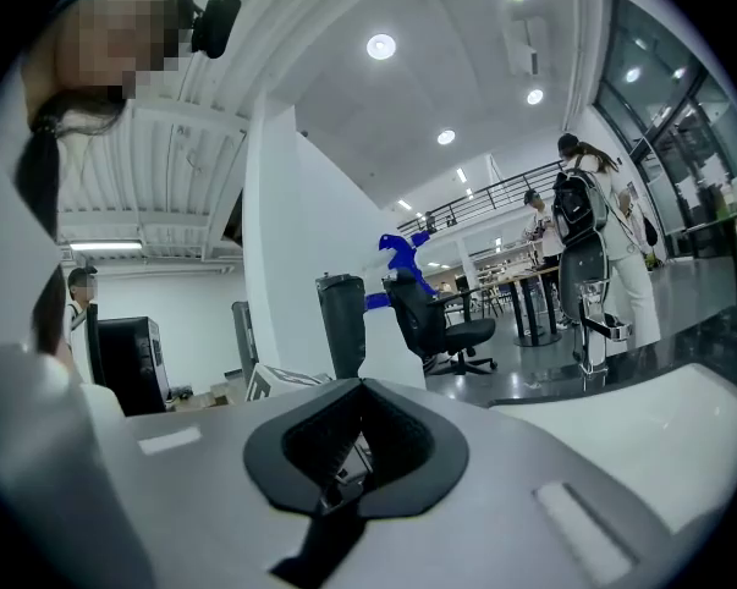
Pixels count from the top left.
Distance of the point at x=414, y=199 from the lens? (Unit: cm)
Around 656.1 centimetres

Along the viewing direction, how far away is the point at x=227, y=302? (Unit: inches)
Around 131.9 inches

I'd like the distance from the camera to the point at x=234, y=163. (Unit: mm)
Around 1223 millimetres

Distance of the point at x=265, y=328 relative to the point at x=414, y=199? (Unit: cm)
Around 736.1 centimetres

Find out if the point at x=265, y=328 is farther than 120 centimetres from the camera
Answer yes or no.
No

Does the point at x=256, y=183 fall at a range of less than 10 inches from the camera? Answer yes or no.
No

